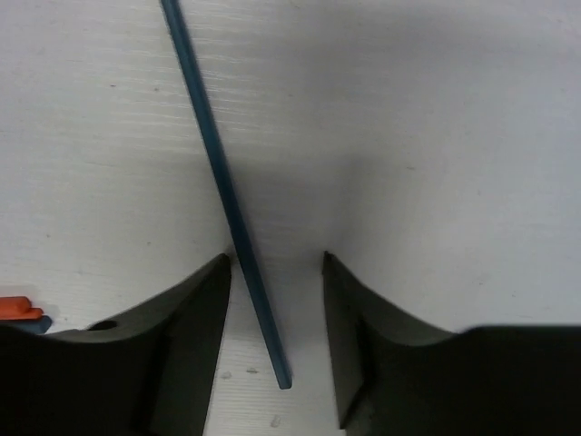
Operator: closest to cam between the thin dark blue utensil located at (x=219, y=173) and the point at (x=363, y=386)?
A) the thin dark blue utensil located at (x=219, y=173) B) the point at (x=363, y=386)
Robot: B
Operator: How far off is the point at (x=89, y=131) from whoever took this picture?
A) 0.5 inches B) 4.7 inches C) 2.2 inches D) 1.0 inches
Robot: B
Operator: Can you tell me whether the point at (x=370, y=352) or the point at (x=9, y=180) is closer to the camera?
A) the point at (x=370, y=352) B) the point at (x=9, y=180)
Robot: A
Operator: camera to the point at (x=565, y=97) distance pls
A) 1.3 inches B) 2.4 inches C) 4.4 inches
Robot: C
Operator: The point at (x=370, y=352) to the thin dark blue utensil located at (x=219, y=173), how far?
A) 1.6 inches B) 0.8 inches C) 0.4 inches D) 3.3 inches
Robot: D
